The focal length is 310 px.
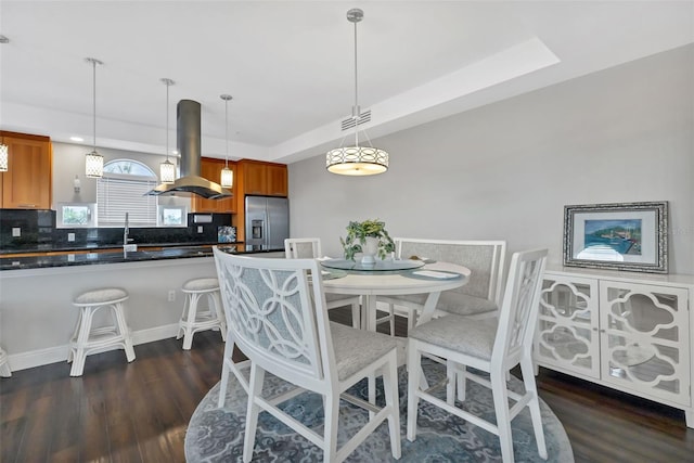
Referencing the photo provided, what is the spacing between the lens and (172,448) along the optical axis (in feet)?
5.12

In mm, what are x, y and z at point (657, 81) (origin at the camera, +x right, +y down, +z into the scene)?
(2101, -1012, 2117)

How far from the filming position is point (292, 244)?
2881 mm

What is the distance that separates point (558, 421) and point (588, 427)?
14 centimetres

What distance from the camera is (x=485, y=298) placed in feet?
7.61

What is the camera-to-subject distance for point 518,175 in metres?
2.80

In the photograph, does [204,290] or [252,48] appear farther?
[204,290]

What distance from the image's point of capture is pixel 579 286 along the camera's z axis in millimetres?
2090

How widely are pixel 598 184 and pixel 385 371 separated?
2.17 m

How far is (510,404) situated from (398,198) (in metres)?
2.44

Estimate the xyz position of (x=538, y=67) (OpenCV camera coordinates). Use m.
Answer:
(1.40, -1.20, 2.29)

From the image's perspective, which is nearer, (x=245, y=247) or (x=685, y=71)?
(x=685, y=71)

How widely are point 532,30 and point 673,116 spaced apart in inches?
45.2

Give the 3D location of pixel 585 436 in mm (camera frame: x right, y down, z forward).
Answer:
(1247, 1074, 1641)

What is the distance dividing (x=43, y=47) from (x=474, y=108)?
3.61 m

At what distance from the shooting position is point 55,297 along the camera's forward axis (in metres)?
2.52

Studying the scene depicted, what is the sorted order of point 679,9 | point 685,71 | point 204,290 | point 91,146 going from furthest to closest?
point 91,146
point 204,290
point 685,71
point 679,9

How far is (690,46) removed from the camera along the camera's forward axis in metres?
2.00

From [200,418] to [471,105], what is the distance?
330cm

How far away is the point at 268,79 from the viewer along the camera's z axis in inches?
114

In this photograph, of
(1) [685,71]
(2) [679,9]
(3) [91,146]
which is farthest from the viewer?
(3) [91,146]

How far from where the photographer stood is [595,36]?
1.88 metres

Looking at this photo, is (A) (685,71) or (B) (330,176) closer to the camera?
(A) (685,71)
